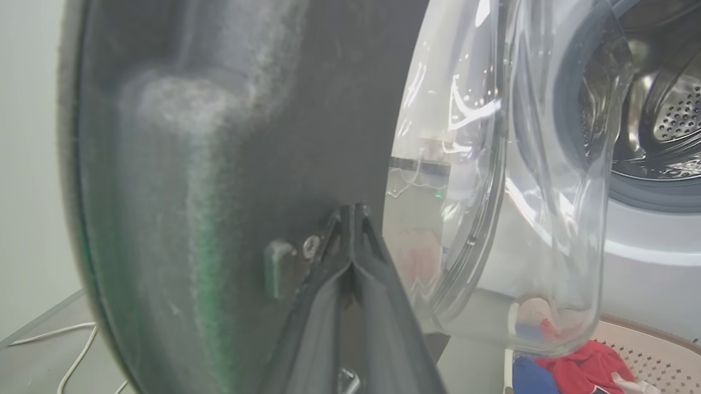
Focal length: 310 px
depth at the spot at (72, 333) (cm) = 73
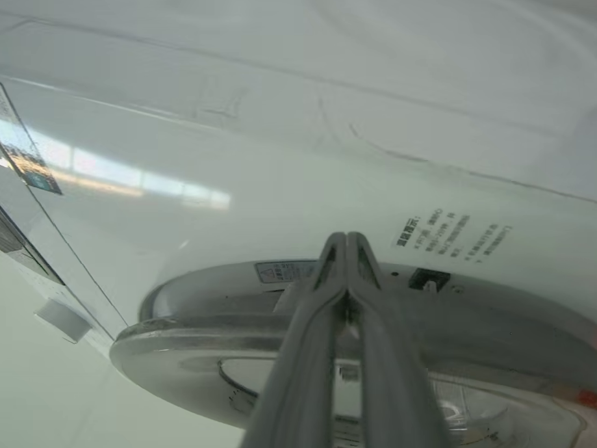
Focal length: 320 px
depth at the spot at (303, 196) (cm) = 14
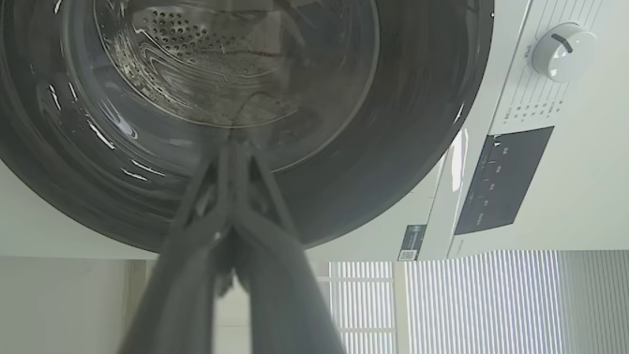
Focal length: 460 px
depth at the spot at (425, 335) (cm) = 196
